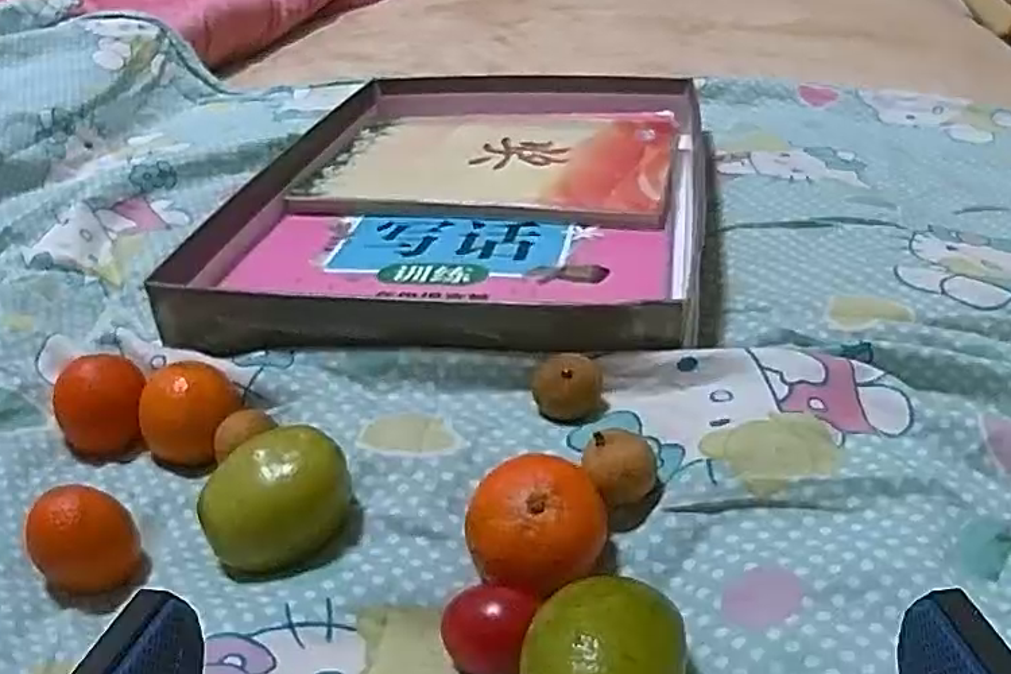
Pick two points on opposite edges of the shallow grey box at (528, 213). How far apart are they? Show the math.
Physical size ≈ 24.9 cm
Endpoints: (208, 216), (707, 212)
Apparent size = √((707 - 208)² + (216 - 212)²) = 499 px
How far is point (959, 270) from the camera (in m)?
0.350
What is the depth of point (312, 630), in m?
0.218
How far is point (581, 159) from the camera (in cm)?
46.4
